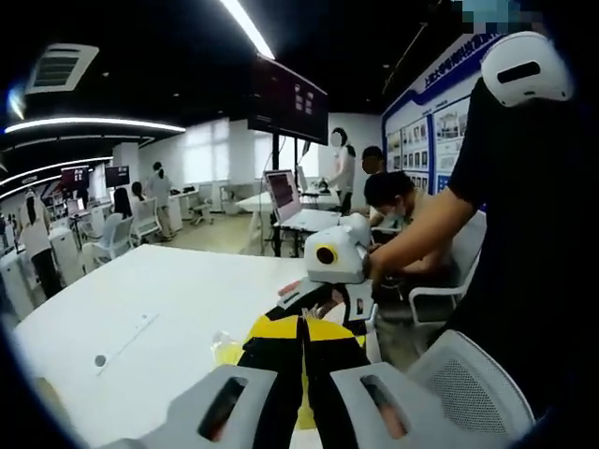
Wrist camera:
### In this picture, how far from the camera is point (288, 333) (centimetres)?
8.1 centimetres

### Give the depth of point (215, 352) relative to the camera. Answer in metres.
0.318 metres

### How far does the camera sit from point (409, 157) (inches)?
103.8 inches

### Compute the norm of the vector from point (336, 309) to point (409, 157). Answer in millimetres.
2944 millimetres

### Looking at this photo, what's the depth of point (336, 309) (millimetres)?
479 millimetres

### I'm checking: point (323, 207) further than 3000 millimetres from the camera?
No

